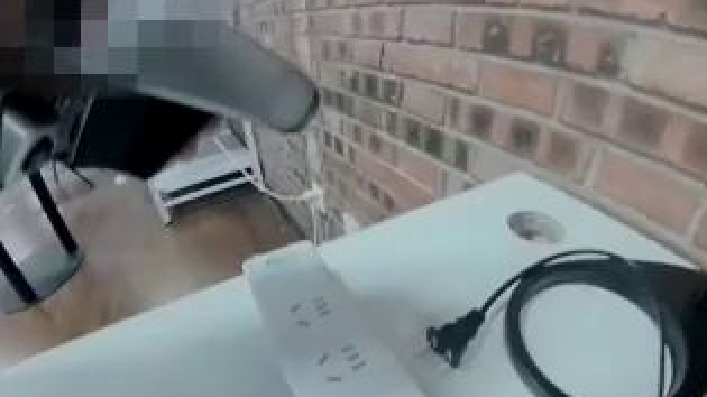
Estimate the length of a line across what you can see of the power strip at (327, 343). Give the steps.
Physical size ≈ 5.9 cm
Edges: (283, 375), (369, 315)
Apparent size = sqrt((369 - 283)^2 + (375 - 315)^2) = 105 px
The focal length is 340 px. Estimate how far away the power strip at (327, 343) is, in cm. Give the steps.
Distance from the camera = focal length * physical size / apparent size = 340 * 5.9 / 105 = 19.1 cm
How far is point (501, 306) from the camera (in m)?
0.238
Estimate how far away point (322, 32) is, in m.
0.734
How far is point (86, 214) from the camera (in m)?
1.716
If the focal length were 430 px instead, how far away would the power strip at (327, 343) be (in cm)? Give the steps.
Distance from the camera = focal length * physical size / apparent size = 430 * 5.9 / 105 = 24.2 cm
